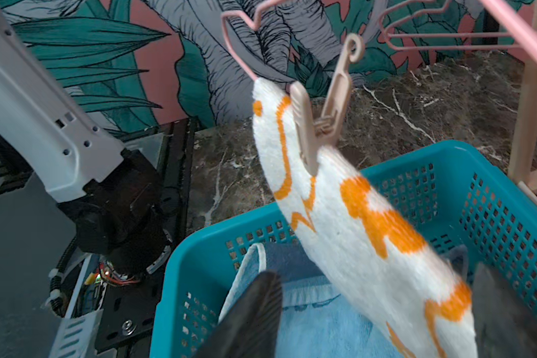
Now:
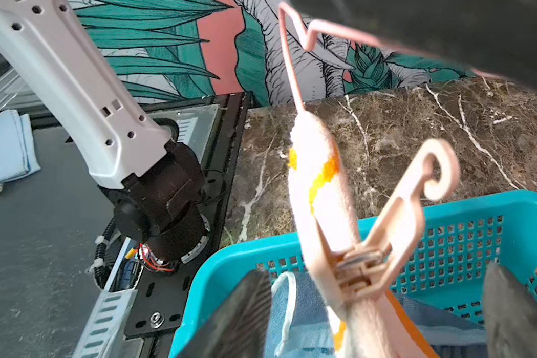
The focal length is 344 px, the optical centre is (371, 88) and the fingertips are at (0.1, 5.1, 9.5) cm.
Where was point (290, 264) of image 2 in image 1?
[257, 237]
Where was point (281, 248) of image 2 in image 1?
[247, 223]
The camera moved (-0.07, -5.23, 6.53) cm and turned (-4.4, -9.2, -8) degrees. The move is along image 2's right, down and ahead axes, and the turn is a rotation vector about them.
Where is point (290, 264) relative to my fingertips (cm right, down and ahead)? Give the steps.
Match in image 1: (257, 237)
Lens distortion: small
Corrected for the turn = (257, 237) rotated by (4.4, 9.2, 8) degrees = (302, 189)
Shift in y = 189 - 264 = -75 px
Pixels from centre = 189 - 88 = 101 px
Depth = (focal length * move down - pixels from centre * move ahead) / shift = (344 * (-5.23) - 101 * 6.53) / (-75) = (-1799.12 - 659.53) / (-75) = -2458.65 / (-75) = 32.8 cm
Right of the camera ~ -7.7 cm
Down from the camera ~ 15.6 cm
Offset = (right, down, depth) - fingertips = (-7.7, 15.6, 32.8) - (0.1, 5.1, 9.5) = (-7.8, 10.5, 23.3) cm
Would closing now pinch that exact spot? no
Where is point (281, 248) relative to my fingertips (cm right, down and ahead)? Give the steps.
Match in image 1: (247, 223)
Lens distortion: small
Corrected for the turn = (247, 223) rotated by (4.4, 9.2, 8) degrees = (294, 175)
Shift in y = 175 - 248 = -73 px
Pixels from centre = 175 - 88 = 87 px
Depth = (focal length * move down - pixels from centre * move ahead) / shift = (344 * (-5.23) - 87 * 6.53) / (-73) = (-1799.12 - 568.11) / (-73) = -2367.23 / (-73) = 32.4 cm
Right of the camera ~ -8.5 cm
Down from the camera ~ 14.0 cm
Offset = (right, down, depth) - fingertips = (-8.5, 14.0, 32.4) - (0.1, 5.1, 9.5) = (-8.6, 8.9, 22.9) cm
Would closing now pinch that exact spot? no
